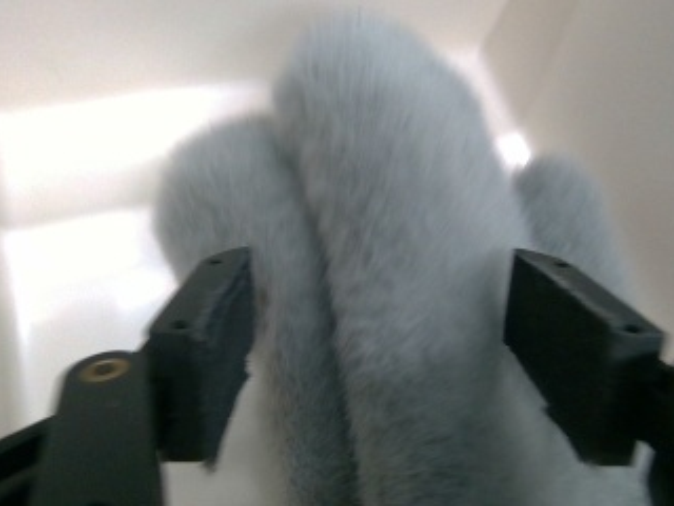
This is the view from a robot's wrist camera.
Let me know how far beyond the surface at (184, 401) the surface at (76, 228) sits along the viewing direction.
Answer: Roughly 9.2 centimeters.
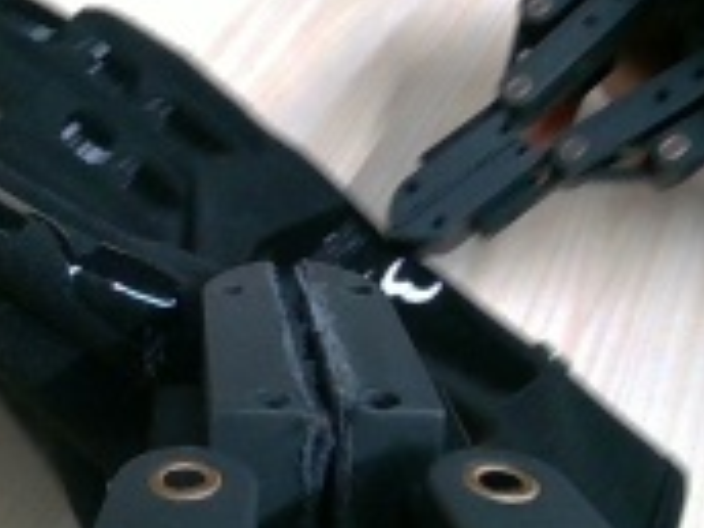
Let me know how far beyond the surface at (448, 313) the surface at (628, 255) sits along the viewing direction.
Answer: Roughly 8.0 centimeters.
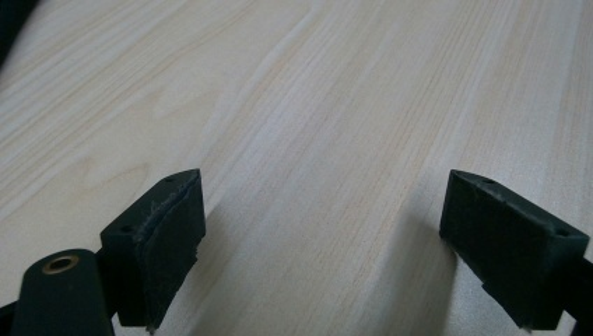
Let me know how far beyond the surface at (325, 262) the surface at (474, 69) sits along the viewing direction.
Answer: Roughly 4.0 centimeters.
